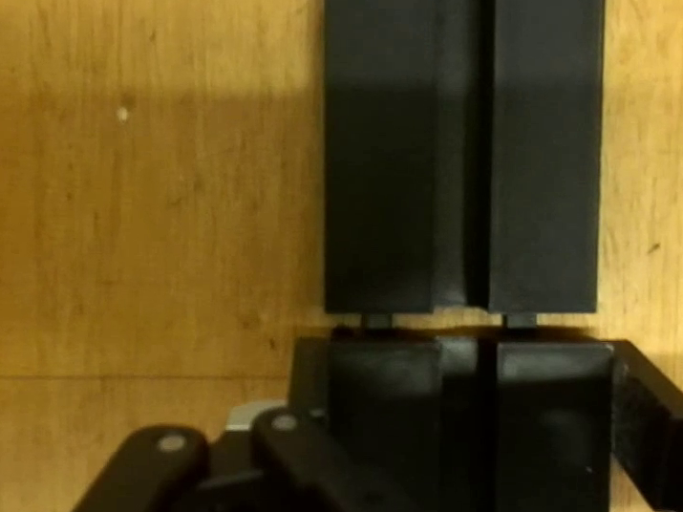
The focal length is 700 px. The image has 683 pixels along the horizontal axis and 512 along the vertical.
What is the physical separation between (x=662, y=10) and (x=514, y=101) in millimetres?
52

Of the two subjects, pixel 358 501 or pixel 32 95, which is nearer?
pixel 358 501

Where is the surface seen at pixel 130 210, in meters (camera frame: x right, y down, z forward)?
(-0.052, -0.011, 0.172)

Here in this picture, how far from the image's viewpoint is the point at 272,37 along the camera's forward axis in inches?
6.78

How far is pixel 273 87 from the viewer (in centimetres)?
17.3

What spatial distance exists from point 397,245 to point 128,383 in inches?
2.98

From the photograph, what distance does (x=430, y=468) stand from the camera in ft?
0.490

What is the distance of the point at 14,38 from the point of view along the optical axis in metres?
0.170

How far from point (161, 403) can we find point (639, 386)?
11.1 cm

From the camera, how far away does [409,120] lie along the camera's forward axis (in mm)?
159

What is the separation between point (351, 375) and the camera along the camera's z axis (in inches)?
5.87

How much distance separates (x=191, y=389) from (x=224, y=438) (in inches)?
2.10

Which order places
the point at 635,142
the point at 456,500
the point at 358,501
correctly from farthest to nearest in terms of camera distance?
the point at 635,142, the point at 456,500, the point at 358,501

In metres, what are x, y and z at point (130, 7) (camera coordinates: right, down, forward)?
(-0.051, -0.060, 0.171)

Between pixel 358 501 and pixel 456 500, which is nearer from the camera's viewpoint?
pixel 358 501

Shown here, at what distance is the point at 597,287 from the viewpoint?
0.582 ft

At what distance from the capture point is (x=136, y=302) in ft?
0.568
